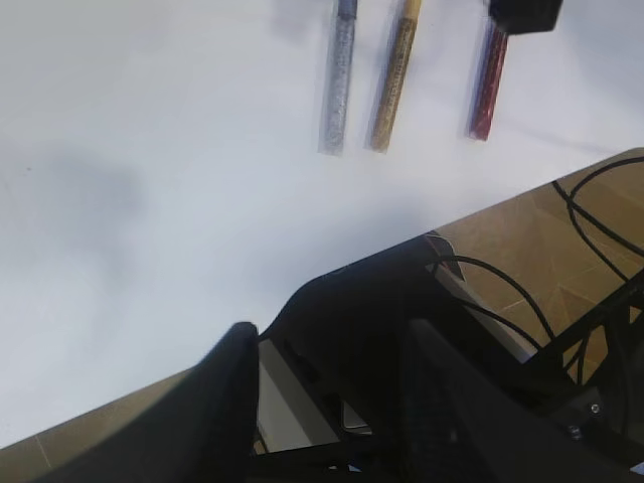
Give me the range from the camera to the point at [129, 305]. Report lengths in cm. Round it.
33 cm.
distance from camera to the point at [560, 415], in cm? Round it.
38 cm.
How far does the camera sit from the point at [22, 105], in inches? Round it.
12 in.
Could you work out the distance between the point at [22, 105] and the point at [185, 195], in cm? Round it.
11 cm.
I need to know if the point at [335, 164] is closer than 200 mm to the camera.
No.
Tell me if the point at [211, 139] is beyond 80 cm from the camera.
No.
